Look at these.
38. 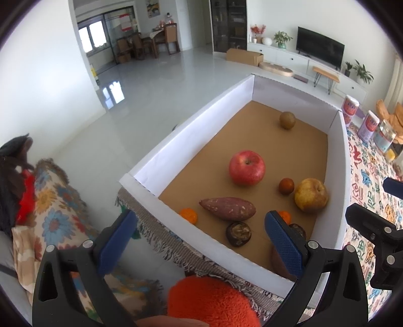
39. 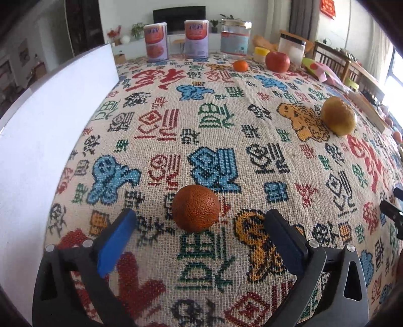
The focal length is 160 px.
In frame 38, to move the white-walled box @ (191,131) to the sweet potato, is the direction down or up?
down
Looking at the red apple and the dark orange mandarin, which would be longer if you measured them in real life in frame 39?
red apple
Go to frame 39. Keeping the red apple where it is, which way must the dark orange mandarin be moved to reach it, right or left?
right
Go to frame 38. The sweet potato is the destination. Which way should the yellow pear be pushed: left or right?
left
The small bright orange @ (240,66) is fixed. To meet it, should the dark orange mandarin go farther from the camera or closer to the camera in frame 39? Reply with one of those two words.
farther
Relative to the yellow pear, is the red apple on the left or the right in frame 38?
left
